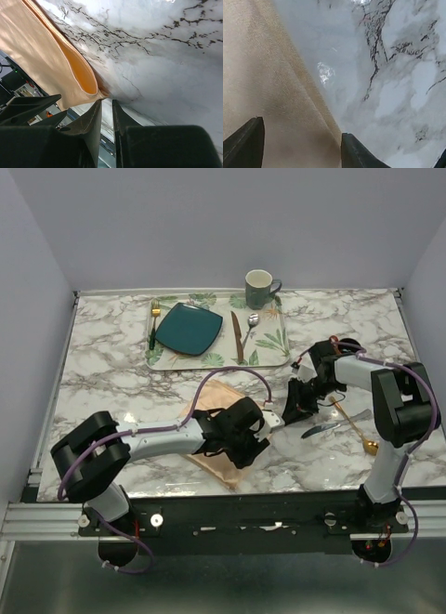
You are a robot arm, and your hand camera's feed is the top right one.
Between the spot at pixel (406, 156) and the spot at pixel (355, 24), the one more in the foreground is the spot at pixel (355, 24).
The actual distance between the spot at pixel (368, 60) and the spot at pixel (395, 104) is close to 1.2 in.
The camera is separated from the spot at pixel (238, 106) by 6.1 in.
The distance between the lens and the spot at pixel (225, 34) is 5.8 in.
The distance from the camera to the spot at pixel (395, 104) comes out to 7.0 in.
The range from the camera to the spot at pixel (379, 30) is 6.5 in.
The distance from the camera to the spot at pixel (368, 60) is 6.6 in.
